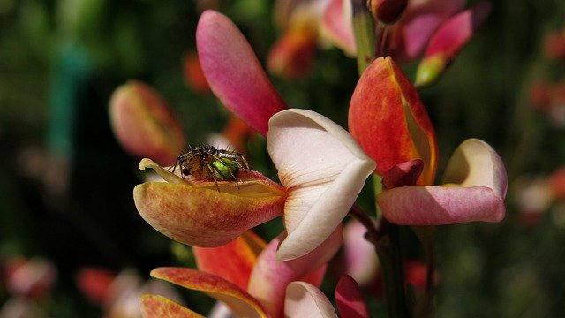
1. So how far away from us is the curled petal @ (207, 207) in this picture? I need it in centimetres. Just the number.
13.5
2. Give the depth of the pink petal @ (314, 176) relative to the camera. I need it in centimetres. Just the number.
13.5
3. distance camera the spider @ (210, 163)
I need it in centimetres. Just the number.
14.4
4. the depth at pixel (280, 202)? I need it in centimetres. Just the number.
14.3
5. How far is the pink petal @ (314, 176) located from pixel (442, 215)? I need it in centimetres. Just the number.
1.4
